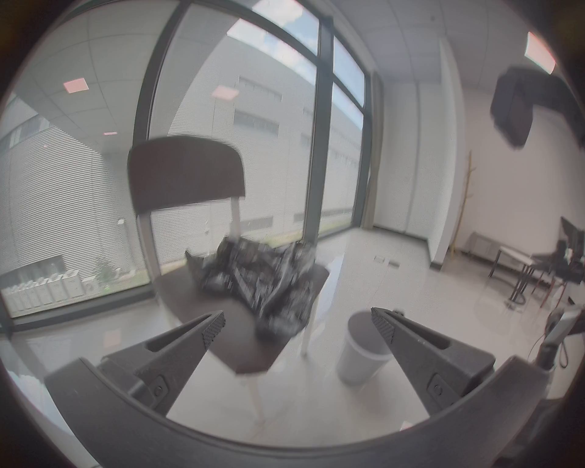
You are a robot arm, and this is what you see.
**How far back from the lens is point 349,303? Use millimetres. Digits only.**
958

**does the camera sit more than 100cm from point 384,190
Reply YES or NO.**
YES

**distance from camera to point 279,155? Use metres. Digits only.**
1.299

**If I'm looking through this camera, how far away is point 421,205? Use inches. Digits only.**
88.1

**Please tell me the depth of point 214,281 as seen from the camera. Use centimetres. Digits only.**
29.6

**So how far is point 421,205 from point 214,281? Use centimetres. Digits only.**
314.9

